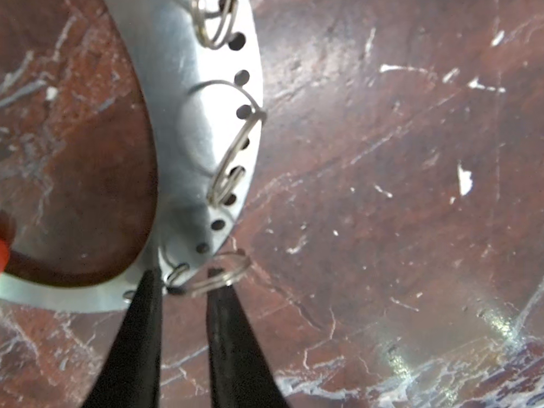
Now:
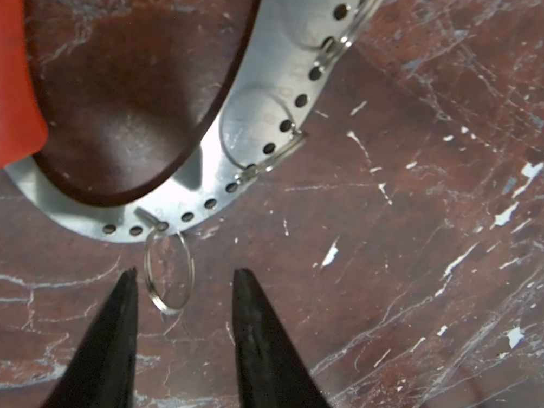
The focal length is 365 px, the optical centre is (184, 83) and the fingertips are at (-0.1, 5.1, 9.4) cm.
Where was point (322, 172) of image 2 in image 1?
[380, 122]
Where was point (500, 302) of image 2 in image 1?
out of view
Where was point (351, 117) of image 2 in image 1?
[370, 53]
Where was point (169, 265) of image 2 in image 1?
[285, 288]
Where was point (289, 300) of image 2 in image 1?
[448, 245]
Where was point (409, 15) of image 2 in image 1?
out of view
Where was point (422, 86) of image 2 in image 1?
out of view
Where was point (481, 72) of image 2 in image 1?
out of view
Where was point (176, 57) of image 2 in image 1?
[136, 142]
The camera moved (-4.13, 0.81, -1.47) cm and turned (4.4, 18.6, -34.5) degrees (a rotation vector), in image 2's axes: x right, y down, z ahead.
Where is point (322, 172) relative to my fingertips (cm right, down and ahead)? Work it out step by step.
Same point in image 1: (380, 122)
Lens distortion: small
With the camera's turn undone = (380, 122) rotated by (-4.4, -18.6, 34.5) degrees = (196, 208)
Parallax in x = 196 - 322 = -126 px
Pixels from centre = 196 - 184 = 12 px
Depth = (focal length * move right - pixels from centre * move ahead) / parallax = (365 * (-4.13) - 12 * (-1.47)) / (-126) = (-1507.45 - (-17.64)) / (-126) = -1489.81 / (-126) = 11.8 cm
Right of the camera ≈ 4.4 cm
Down from the camera ≈ 2.7 cm
From the fingertips = (right, down, depth) - fingertips = (4.4, 2.7, 11.8) - (-0.1, 5.1, 9.4) = (4.5, -2.4, 2.4) cm
Would the fingertips close on that exact spot? no
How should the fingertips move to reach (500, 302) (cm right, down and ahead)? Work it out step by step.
Same point in image 1: out of view, so can't triangulate
Estimated depth ≈ 19.9 cm
Right of the camera ≈ 17.3 cm
Down from the camera ≈ 11.2 cm
From the fingertips = (right, down, depth) - fingertips = (17.3, 11.2, 19.9) - (-0.1, 5.1, 9.4) = (17.4, 6.1, 10.5) cm
Would the fingertips close on that exact spot? no
